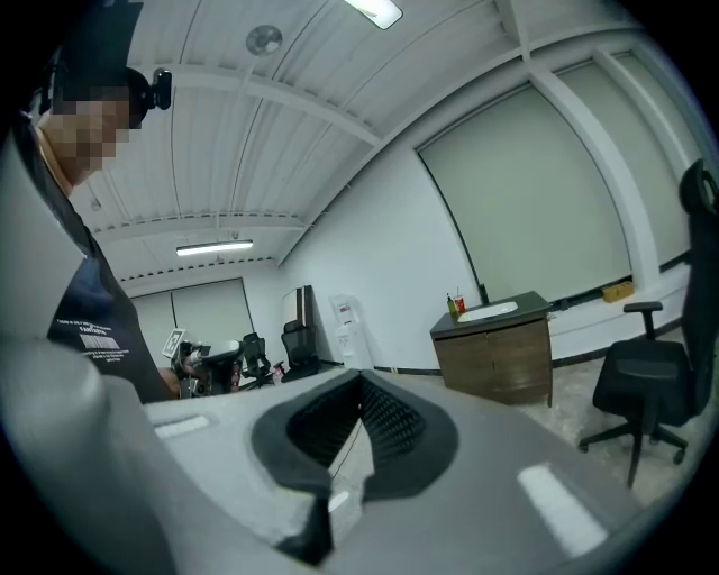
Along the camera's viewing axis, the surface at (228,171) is 1.4 m out.
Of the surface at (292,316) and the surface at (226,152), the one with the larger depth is the surface at (292,316).
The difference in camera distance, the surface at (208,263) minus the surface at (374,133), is 1.6 m.
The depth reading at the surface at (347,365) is 2.3 m.
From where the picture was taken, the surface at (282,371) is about 2.1 m away.
